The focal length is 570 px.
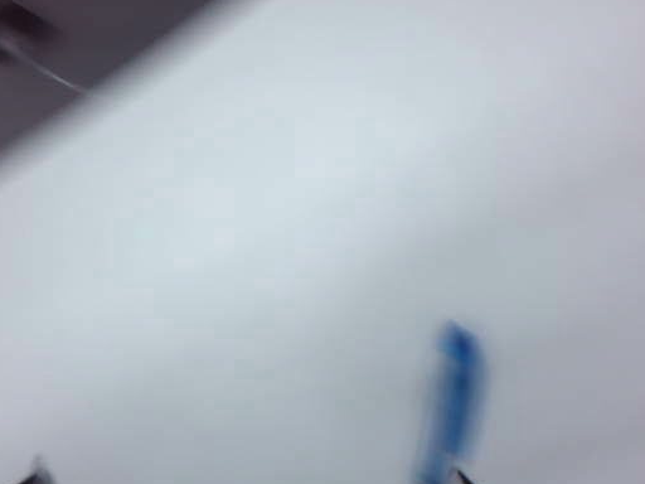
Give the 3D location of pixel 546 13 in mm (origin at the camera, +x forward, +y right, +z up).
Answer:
(233, 88, 90)

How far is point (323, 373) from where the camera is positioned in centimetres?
25.1

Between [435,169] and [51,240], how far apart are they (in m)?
0.192

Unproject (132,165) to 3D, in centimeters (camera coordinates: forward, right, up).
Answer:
(27.7, -9.2, 3.7)

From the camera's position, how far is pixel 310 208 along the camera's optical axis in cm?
25.5

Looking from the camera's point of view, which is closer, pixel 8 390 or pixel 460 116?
pixel 460 116

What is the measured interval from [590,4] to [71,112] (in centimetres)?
23.8

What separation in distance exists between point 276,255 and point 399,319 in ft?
0.202

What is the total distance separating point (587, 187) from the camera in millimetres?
227

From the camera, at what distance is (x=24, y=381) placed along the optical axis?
0.287 metres

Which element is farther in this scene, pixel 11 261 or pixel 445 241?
pixel 11 261

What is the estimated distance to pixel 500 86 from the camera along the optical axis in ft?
0.776

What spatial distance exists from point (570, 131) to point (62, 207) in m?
0.236

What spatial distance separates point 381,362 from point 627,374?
94 millimetres

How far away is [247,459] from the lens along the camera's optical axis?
10.14 inches

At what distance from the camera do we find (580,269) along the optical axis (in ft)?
0.746

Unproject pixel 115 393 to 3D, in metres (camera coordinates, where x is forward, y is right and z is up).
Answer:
(0.274, -0.101, -0.074)

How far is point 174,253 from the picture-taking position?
10.62 inches

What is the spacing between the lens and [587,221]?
0.227m

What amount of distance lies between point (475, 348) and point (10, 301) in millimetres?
230
